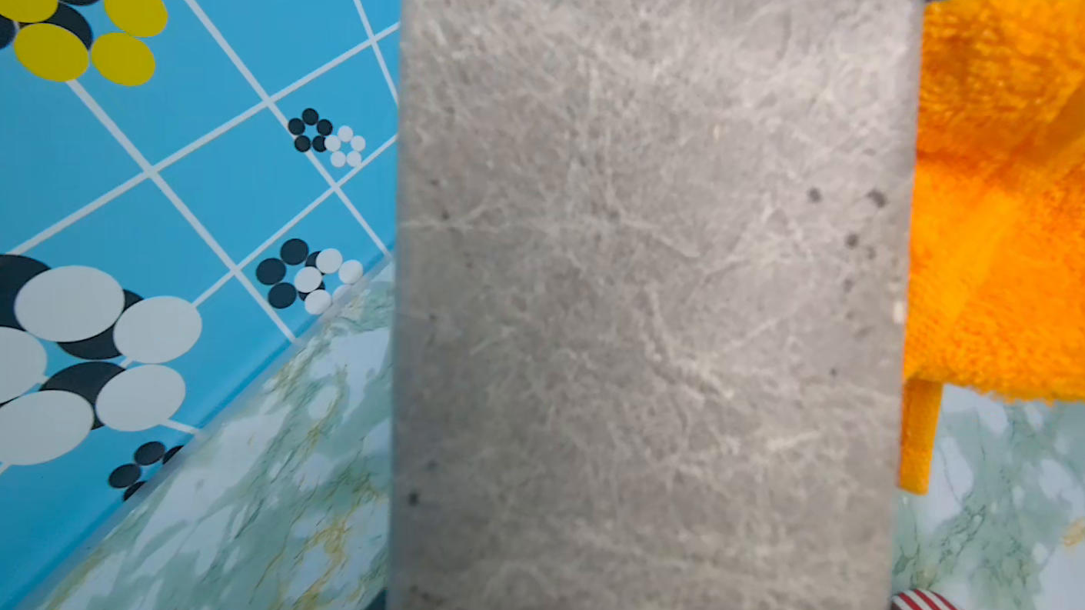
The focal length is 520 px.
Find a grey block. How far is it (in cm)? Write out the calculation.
Pixel: (660, 23)
Opposite edges: (400, 298), (902, 313)
Span in the image = sqrt((902 - 400)^2 + (313 - 298)^2) = 502 px
Physical span: about 5.9 cm
Distance from the camera = focal length * physical span / span in the image = 520 * 5.9 / 502 = 6.1 cm
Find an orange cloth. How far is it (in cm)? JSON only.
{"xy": [1040, 318], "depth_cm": 9.1}
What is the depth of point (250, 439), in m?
0.437
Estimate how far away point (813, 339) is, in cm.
6.0
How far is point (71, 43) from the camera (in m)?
0.354
